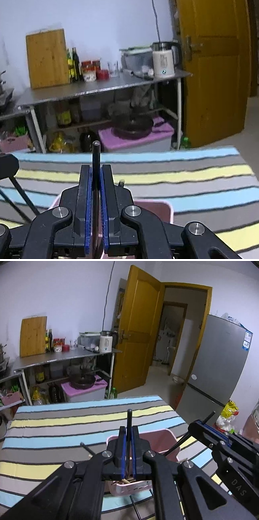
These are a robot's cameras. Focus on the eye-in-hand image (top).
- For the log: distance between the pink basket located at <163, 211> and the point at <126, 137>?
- About 122.3 cm apart.
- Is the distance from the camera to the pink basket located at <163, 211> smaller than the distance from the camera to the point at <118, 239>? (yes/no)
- no
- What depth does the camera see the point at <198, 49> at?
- That's 142.6 cm.
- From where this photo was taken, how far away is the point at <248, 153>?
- Looks like 164.2 cm.
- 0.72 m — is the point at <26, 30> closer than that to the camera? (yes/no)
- no
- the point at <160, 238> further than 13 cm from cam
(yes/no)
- no
